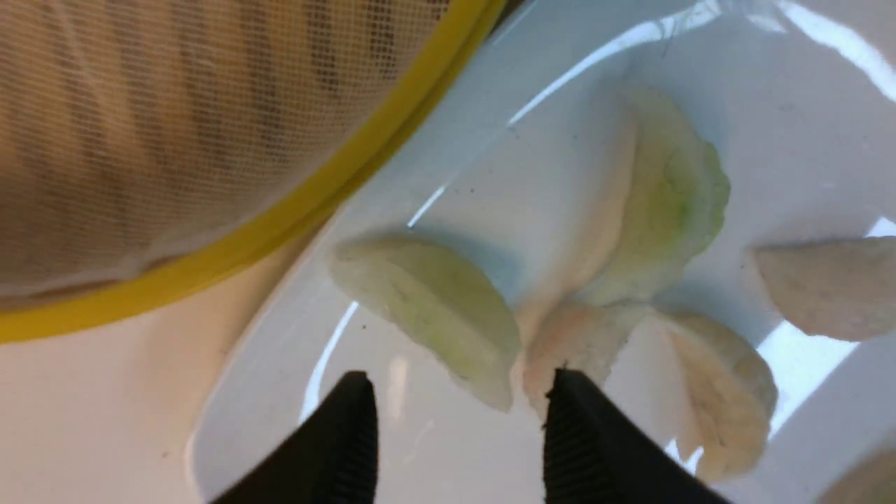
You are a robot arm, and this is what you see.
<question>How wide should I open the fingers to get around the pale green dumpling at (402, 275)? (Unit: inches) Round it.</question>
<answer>1in</answer>
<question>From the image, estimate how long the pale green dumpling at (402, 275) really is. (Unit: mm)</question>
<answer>57mm</answer>
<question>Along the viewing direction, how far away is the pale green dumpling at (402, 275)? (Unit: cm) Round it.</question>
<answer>17cm</answer>
